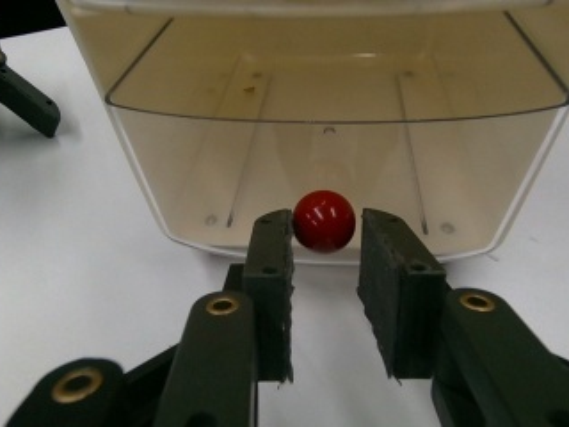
please estimate depth for pixel (324,187)
Measure in m. Format: JSON
=> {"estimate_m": 0.108}
Estimate depth: the red ball knob. Measure in m. Format: JSON
=> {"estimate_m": 0.100}
